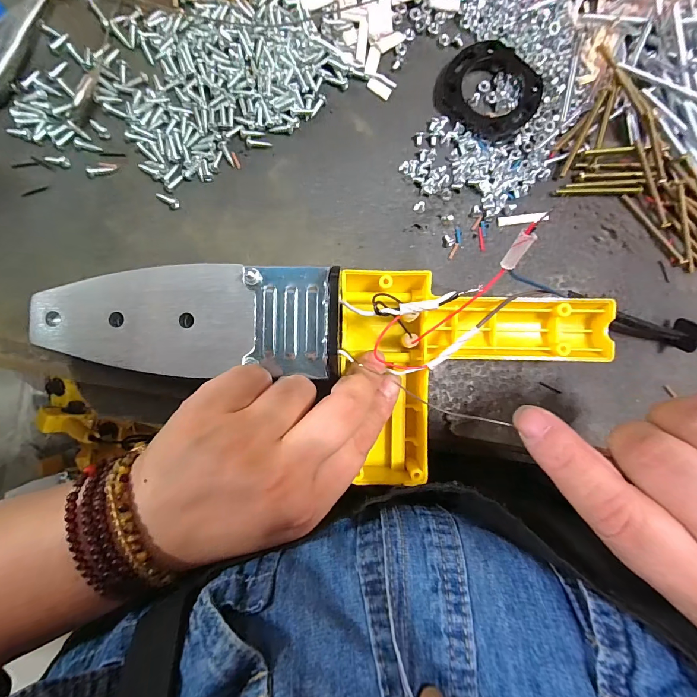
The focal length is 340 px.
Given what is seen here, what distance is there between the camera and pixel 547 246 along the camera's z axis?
21.1 centimetres

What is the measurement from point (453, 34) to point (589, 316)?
192 mm

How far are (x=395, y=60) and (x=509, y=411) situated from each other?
8.97 inches

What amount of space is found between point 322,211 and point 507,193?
4.52 inches

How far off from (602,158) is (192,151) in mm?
254

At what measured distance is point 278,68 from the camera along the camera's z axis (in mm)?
199

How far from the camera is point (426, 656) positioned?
5.00 inches

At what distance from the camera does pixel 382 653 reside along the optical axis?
0.13m

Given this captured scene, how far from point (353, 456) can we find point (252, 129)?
0.20 metres

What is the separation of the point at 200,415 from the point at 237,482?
0.03 meters

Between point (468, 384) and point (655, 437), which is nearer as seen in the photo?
point (655, 437)

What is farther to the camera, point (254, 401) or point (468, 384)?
point (468, 384)

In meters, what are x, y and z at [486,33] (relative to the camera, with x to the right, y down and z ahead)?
(0.086, -0.196, 0.213)

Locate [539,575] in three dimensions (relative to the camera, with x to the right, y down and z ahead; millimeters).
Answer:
(81, 96, 145)

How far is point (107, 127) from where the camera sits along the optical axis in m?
0.20

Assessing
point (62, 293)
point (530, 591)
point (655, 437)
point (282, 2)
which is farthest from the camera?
point (282, 2)

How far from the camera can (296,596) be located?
0.14 meters

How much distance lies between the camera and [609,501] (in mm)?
113

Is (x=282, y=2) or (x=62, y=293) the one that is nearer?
(x=62, y=293)

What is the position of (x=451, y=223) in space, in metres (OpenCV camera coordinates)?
(0.064, -0.078, 0.212)

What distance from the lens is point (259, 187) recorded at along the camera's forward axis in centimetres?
20.6

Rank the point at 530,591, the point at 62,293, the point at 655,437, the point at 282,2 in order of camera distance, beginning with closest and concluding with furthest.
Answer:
1. the point at 655,437
2. the point at 530,591
3. the point at 62,293
4. the point at 282,2

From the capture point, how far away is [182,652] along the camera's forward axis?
0.13m
